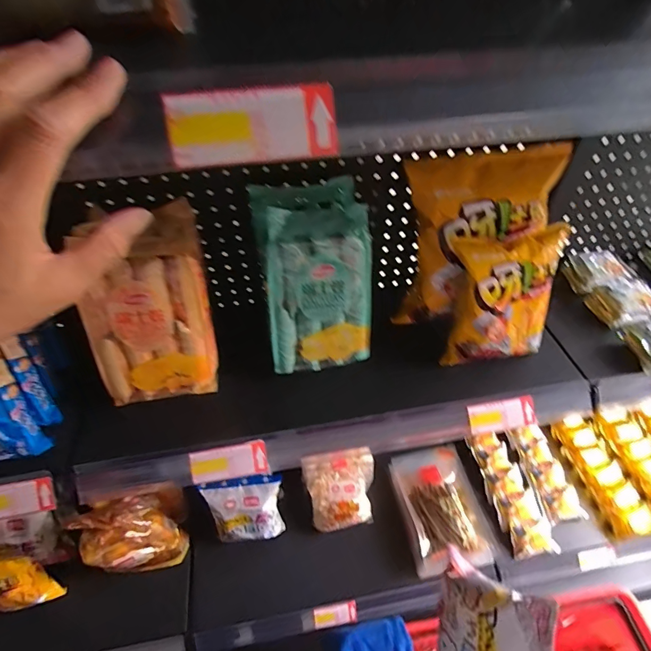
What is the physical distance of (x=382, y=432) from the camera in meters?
0.529

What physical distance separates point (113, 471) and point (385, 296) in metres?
0.482

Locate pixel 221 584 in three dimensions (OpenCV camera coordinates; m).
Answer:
(-0.233, 0.579, 0.898)

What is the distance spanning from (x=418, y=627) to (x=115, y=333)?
630 mm

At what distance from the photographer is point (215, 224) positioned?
0.553m

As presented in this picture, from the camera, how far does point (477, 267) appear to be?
49.4cm

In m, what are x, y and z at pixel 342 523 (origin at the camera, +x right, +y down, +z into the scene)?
(0.039, 0.462, 0.935)

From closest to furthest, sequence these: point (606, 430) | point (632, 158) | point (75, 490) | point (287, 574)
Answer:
point (75, 490) < point (632, 158) < point (287, 574) < point (606, 430)

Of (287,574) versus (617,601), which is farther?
(287,574)

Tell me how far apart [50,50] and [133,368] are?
0.377 metres

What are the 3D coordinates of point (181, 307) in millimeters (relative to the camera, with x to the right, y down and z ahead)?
(-171, -22, 476)

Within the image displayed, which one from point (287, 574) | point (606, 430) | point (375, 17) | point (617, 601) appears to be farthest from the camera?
point (606, 430)

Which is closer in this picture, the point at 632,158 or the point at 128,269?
the point at 128,269

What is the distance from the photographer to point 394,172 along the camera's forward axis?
1.791ft

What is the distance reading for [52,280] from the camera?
0.715 ft

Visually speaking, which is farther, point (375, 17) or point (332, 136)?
point (375, 17)

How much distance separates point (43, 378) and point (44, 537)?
55.9cm

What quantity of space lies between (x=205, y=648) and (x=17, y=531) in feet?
1.476

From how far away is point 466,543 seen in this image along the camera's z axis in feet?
2.860

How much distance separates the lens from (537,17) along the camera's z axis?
43.4cm

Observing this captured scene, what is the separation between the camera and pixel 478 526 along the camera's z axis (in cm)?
94.6

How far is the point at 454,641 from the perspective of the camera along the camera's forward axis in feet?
1.323

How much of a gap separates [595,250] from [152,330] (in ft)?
2.403
